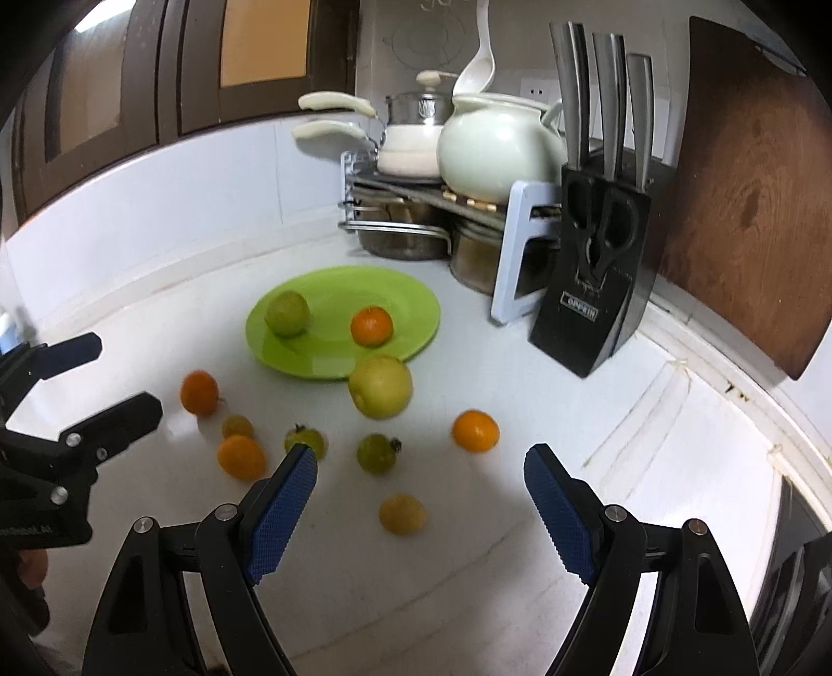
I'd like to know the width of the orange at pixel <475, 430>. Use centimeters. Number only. 3.5
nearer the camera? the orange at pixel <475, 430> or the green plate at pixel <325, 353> orange
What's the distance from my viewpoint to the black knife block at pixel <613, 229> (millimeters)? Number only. 210
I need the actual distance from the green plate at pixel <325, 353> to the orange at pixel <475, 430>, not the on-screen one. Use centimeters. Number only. 17.1
